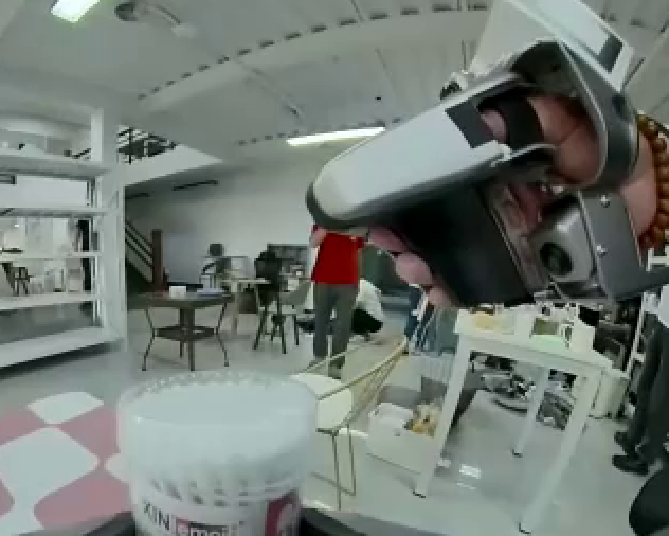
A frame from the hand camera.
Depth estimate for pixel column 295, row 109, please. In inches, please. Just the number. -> 161.3
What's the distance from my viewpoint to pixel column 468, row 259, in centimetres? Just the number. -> 18.1
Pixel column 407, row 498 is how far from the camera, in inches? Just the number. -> 49.4
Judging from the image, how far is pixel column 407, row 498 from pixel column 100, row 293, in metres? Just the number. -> 3.297
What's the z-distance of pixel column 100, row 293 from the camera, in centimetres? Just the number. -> 277.2
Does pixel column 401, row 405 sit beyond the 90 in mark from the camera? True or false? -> False
